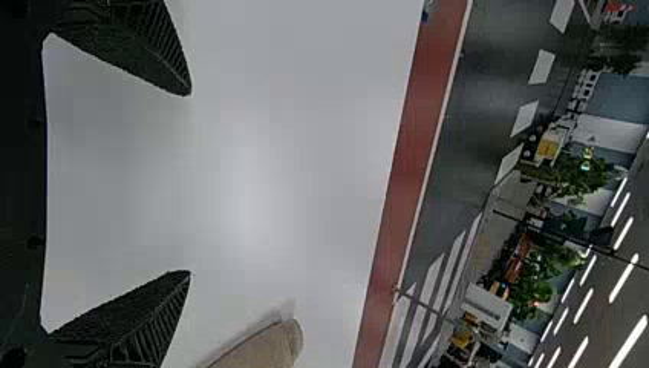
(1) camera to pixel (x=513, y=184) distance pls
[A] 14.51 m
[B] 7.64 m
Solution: [B] 7.64 m
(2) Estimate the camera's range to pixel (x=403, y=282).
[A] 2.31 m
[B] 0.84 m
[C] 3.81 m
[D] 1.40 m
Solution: [C] 3.81 m
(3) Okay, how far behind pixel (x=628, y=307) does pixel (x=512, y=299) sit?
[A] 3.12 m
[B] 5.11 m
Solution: [A] 3.12 m
